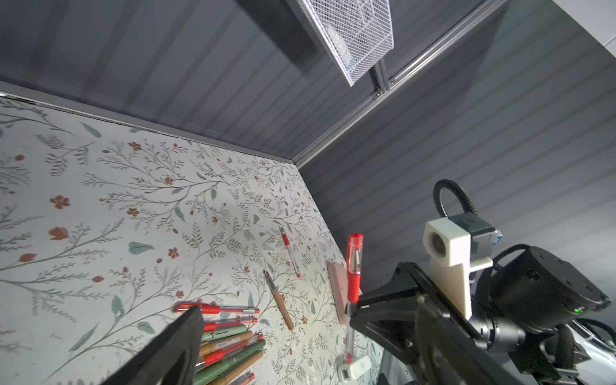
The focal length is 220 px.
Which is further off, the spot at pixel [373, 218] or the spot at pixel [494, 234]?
The spot at pixel [373, 218]
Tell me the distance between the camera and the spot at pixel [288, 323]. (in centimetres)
44.5 cm
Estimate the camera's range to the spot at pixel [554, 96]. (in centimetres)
62.1 cm
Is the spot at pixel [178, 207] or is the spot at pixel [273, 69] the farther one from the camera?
The spot at pixel [273, 69]
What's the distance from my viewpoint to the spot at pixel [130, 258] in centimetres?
29.1 cm
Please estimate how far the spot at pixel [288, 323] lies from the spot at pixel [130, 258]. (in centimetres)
30.4 cm
